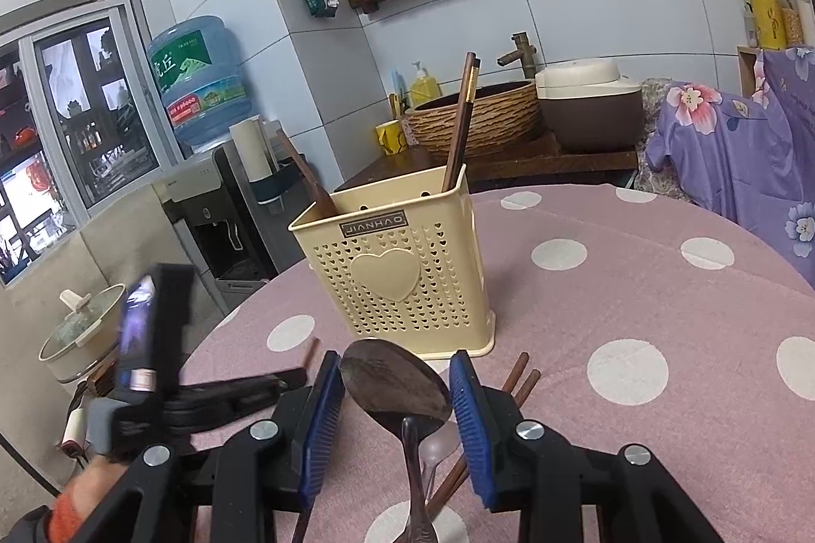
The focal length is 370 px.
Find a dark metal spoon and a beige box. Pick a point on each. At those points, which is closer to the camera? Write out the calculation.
Dark metal spoon: pixel (395, 387), depth ≈ 11.6 cm
Beige box: pixel (401, 267), depth ≈ 28.1 cm
Compare the depths: 11.6 < 28.1
Closer: dark metal spoon
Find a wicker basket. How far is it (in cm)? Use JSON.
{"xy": [508, 116], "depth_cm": 77.1}
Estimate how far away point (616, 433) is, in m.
0.20
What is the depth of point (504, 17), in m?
0.93
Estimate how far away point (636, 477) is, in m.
0.05
